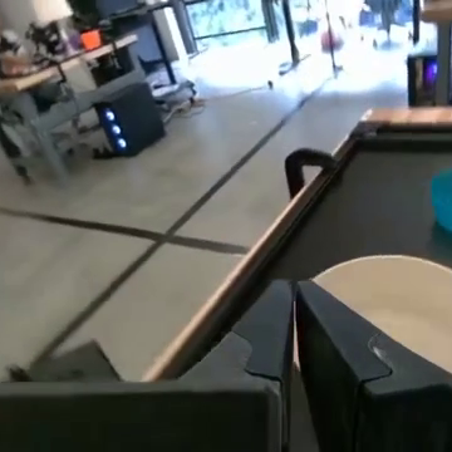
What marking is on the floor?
Dark crossing lines
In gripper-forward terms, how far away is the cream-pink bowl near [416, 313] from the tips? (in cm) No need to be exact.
27 centimeters
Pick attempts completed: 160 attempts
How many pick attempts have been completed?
160 pick attempts have been completed.
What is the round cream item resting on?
It is resting on the black tabletop with a wooden edge.
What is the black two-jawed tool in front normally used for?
Gripping and picking up objects
